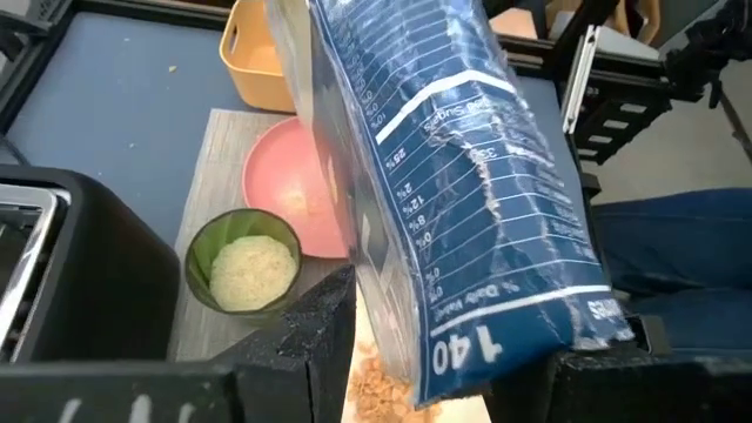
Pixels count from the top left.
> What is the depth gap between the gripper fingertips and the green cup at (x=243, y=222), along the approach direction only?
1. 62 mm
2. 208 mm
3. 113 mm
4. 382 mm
2
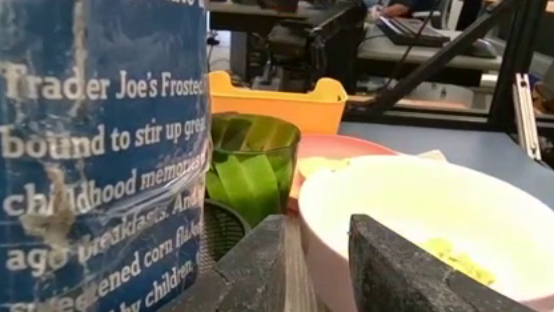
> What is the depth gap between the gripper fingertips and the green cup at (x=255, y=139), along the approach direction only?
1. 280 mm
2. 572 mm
1
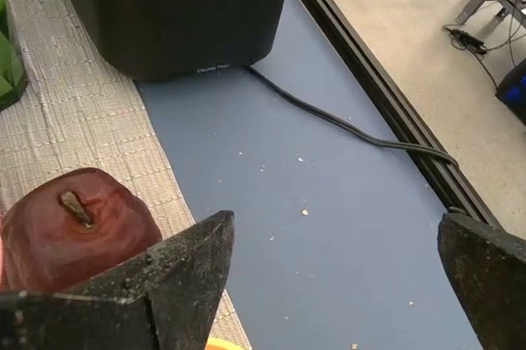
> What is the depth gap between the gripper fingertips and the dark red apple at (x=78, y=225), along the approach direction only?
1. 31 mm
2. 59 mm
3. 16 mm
1
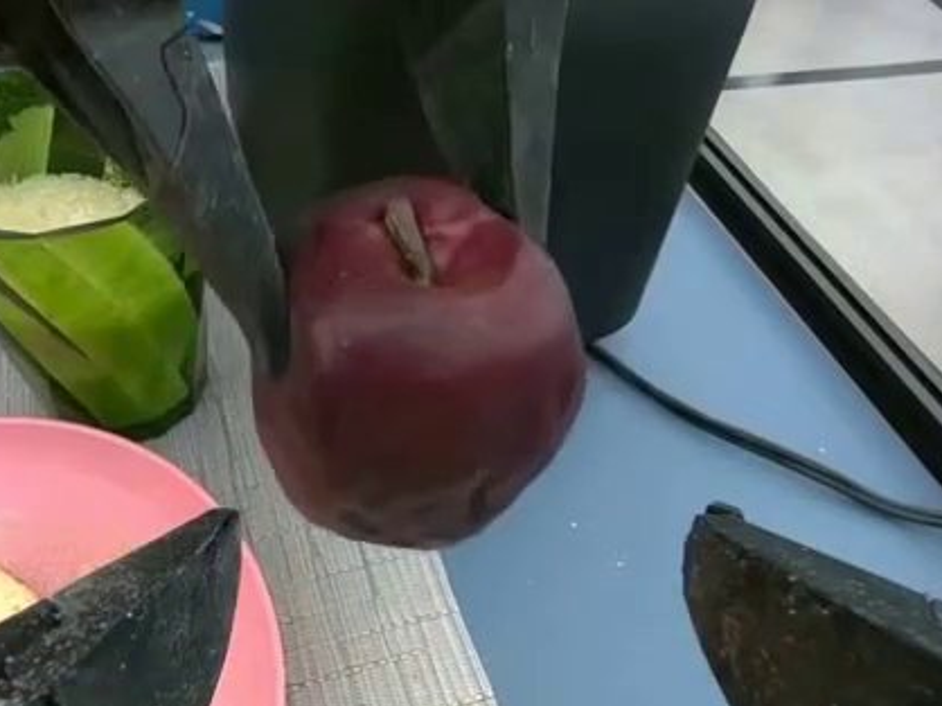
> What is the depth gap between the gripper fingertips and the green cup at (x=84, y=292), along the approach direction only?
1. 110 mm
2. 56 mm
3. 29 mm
1
